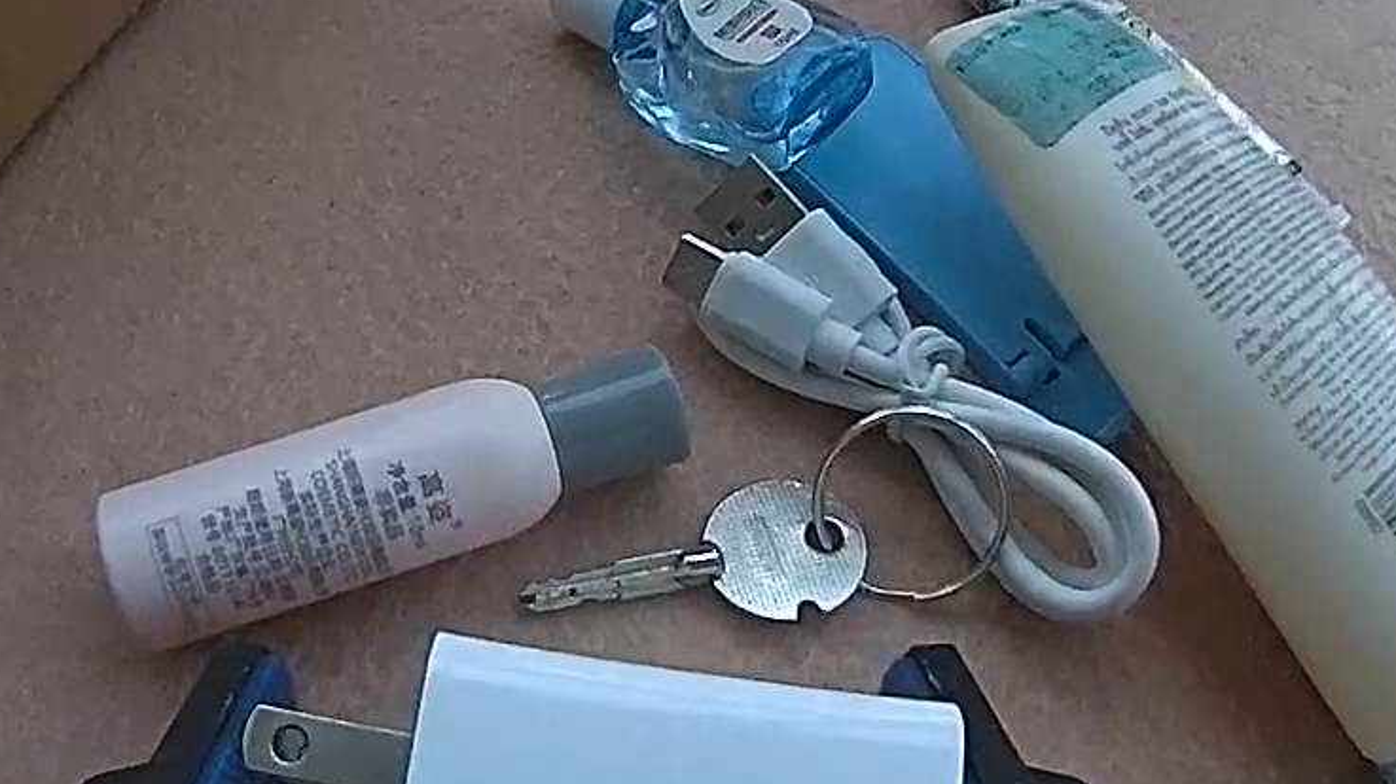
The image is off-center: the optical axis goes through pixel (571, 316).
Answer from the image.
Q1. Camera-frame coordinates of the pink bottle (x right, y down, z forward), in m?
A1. (-0.024, 0.016, 0.129)

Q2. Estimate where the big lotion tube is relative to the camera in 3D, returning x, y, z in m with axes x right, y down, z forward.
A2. (0.081, 0.001, 0.123)

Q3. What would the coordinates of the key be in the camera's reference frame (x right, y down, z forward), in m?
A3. (0.018, 0.024, 0.143)

